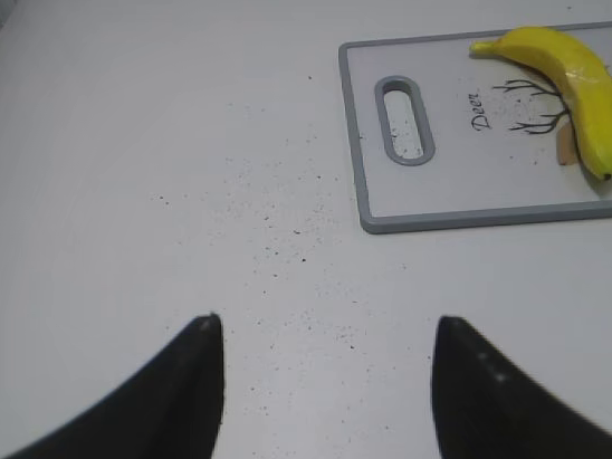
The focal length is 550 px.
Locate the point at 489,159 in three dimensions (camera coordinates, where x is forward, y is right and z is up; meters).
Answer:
(0.433, 0.146, 0.056)

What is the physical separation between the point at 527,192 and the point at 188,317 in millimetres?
264

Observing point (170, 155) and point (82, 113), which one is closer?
point (170, 155)

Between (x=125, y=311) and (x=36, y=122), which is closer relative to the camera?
(x=125, y=311)

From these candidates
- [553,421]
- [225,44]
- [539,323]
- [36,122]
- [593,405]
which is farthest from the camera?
[225,44]

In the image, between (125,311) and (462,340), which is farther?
(125,311)

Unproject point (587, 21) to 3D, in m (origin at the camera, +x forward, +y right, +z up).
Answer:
(0.539, 0.281, 0.207)

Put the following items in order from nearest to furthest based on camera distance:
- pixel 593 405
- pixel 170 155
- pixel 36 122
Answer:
pixel 593 405
pixel 170 155
pixel 36 122

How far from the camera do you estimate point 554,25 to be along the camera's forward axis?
0.540 metres

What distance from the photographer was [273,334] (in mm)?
364

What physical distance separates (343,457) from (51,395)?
0.602ft

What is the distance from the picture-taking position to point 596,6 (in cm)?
55.3

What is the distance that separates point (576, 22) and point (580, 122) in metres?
0.179

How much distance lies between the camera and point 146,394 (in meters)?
0.086

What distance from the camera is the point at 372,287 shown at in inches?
14.94

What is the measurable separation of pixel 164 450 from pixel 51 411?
0.303 metres

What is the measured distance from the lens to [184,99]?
50.7 cm

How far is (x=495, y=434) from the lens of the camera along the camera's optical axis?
8.4 cm

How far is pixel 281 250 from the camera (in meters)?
0.402

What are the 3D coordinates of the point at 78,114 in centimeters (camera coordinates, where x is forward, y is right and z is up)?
(50.4, -20.6, 10.5)

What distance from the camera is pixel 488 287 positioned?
0.373m

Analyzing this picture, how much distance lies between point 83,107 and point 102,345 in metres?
0.246

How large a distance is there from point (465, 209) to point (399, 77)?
158 millimetres
